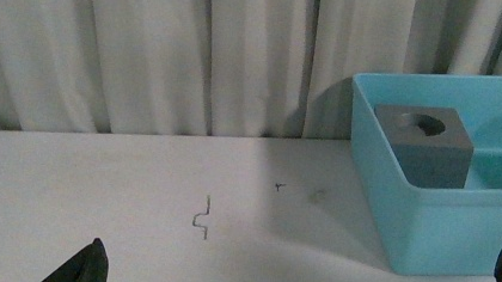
[request] The box at [438, 231], relative to the gripper: left side or right side?
[reply] Right.
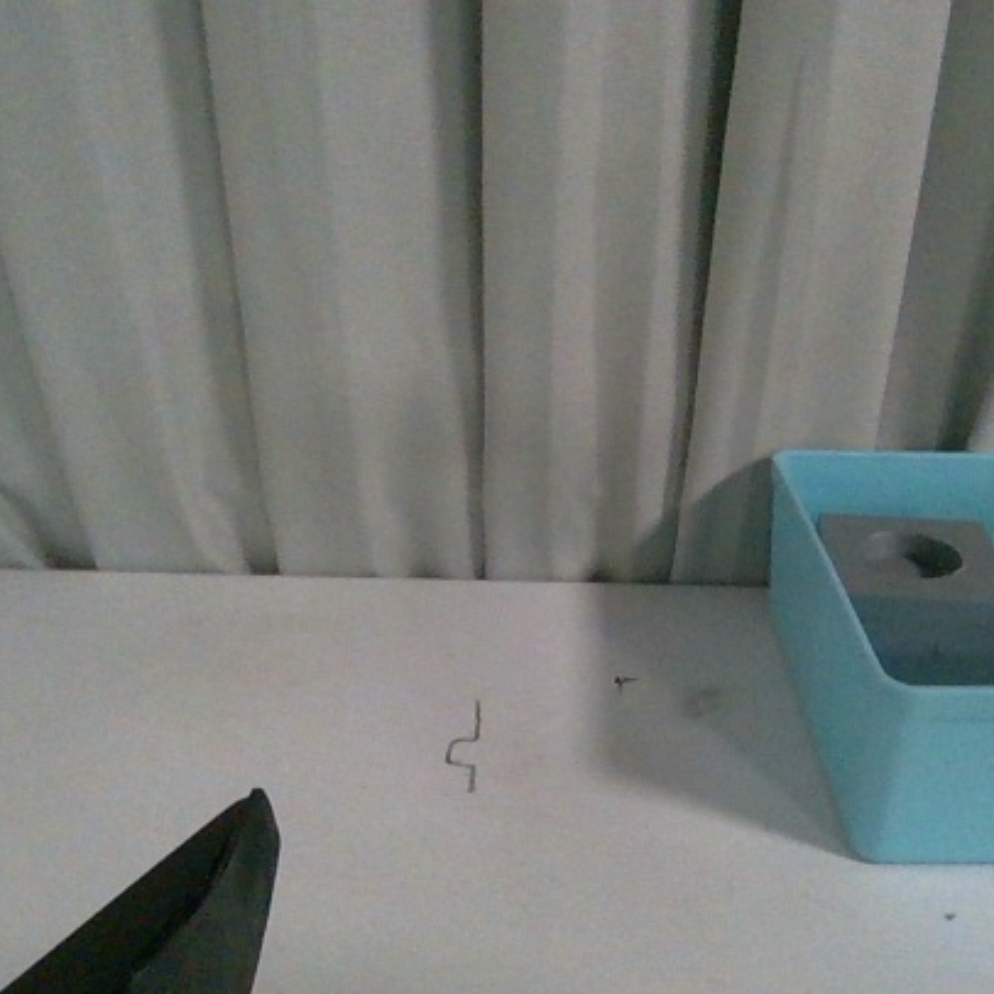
[request] The box at [943, 772], relative to the gripper: left side or right side?
[reply] Right.
